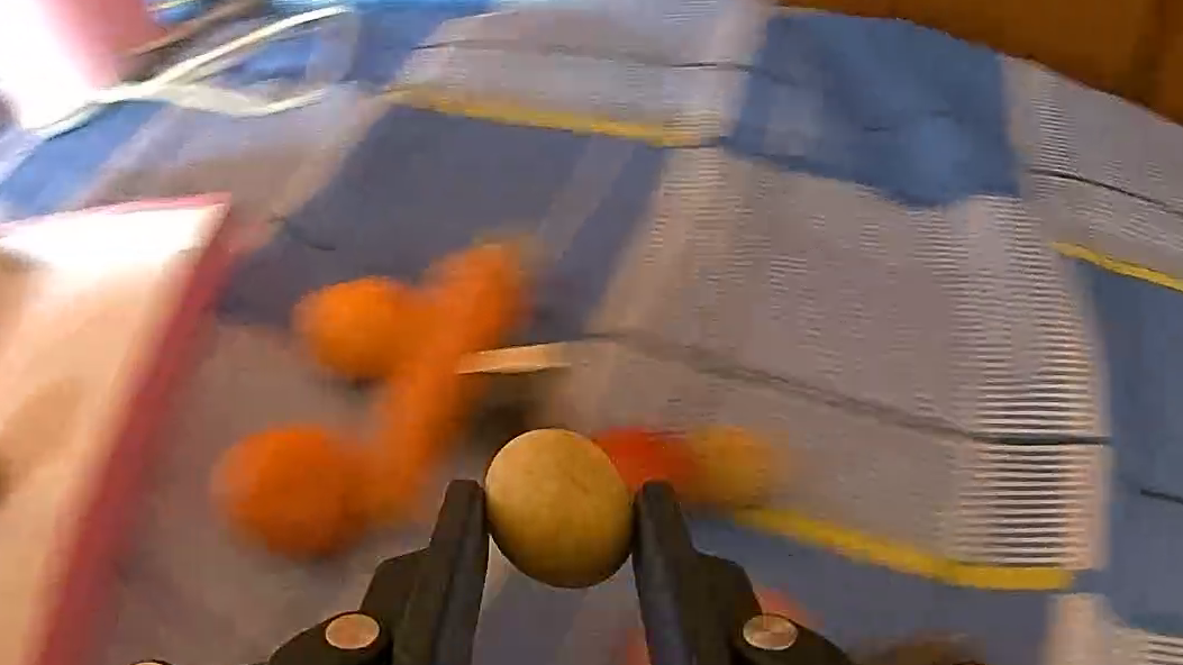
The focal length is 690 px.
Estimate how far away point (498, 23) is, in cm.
39.6
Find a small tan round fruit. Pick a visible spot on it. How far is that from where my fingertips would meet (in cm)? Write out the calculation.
Where the fingertips would meet: at (564, 505), depth ≈ 12.9 cm
Small tan round fruit: at (557, 497), depth ≈ 11.1 cm
Forward = object depth - fingertip depth = 11.1 - 12.9 = -1.8 cm
Right of the fingertips ≈ -0.1 cm
Down from the fingertips ≈ -0.7 cm
Straight-line distance = √(forward² + right² + down²) = √((-1.8)² + (-0.1)² + (-0.7)²) = 1.9 cm
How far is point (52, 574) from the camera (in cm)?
16.1
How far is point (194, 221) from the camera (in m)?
0.269
